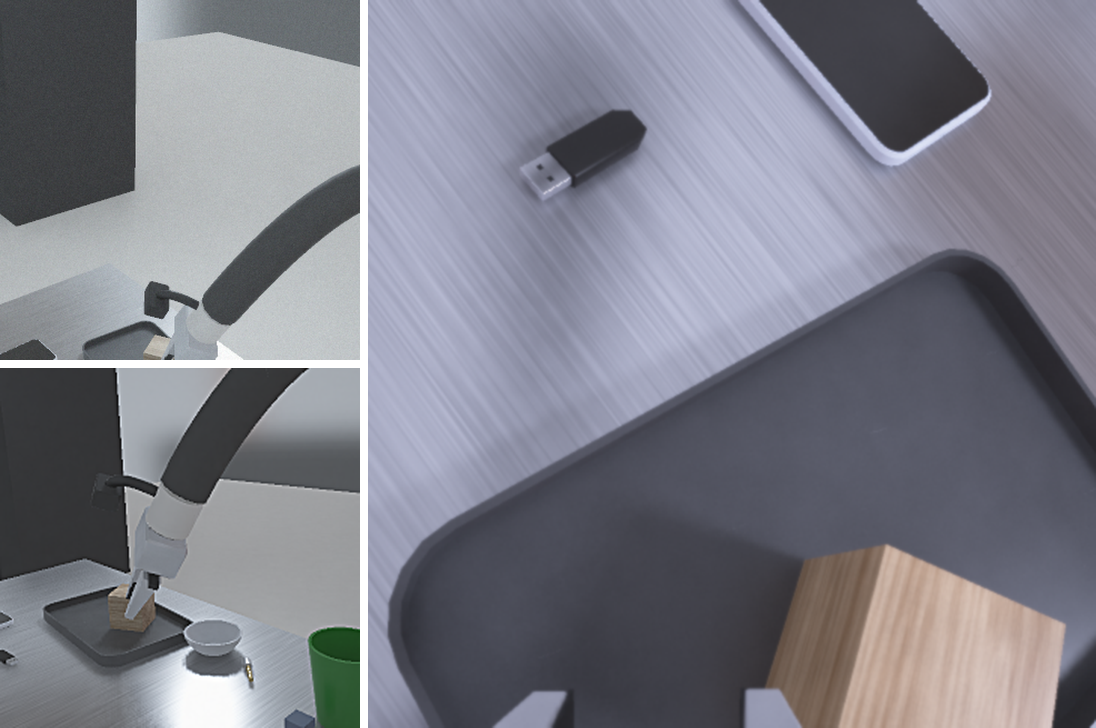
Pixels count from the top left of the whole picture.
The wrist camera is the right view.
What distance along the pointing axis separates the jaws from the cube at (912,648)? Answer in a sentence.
Counting only the direction the gripper points, the cube at (912,648) is ahead of the jaw tips by 0.9 in.
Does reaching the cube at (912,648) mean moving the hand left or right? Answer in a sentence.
The side of the gripper that the cube at (912,648) is on is the right.
